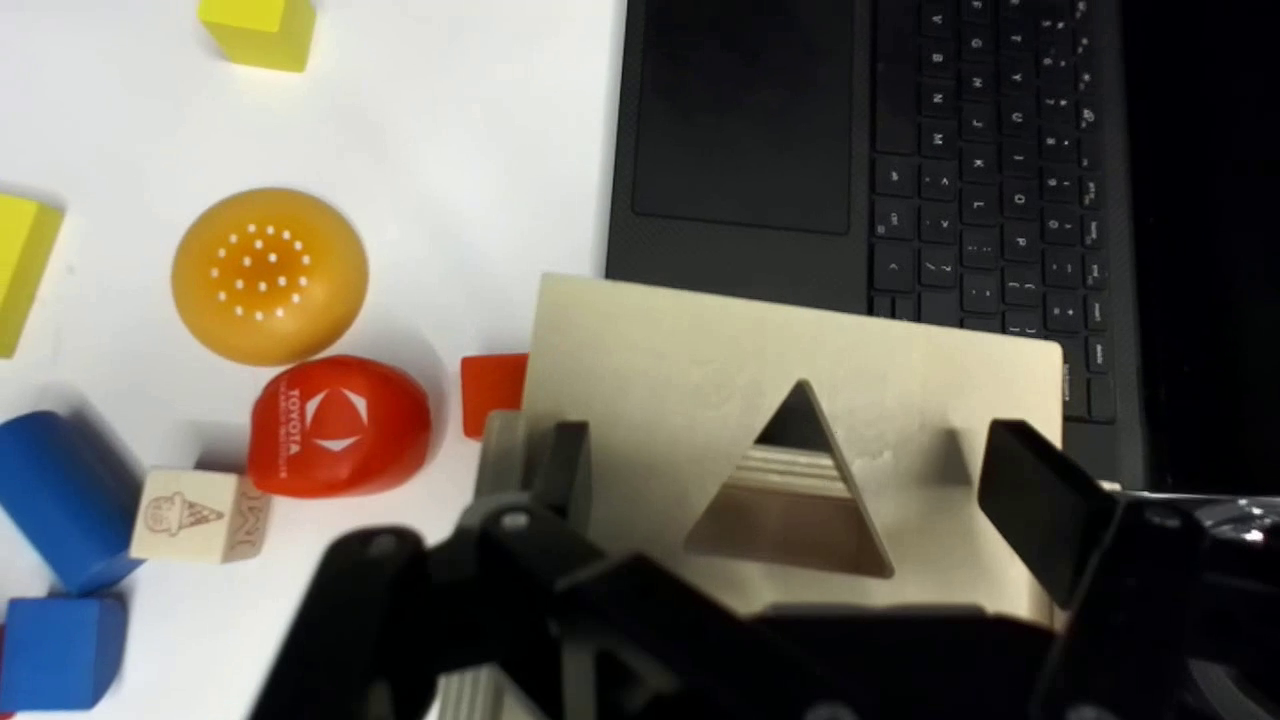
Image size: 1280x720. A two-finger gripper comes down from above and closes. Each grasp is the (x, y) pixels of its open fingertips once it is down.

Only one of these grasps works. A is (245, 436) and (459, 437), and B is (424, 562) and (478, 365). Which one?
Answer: A

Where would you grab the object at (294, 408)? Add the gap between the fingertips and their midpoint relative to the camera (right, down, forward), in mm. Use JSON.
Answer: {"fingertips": [[318, 532], [387, 339]], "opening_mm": 73, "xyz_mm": [-106, 26, 267]}

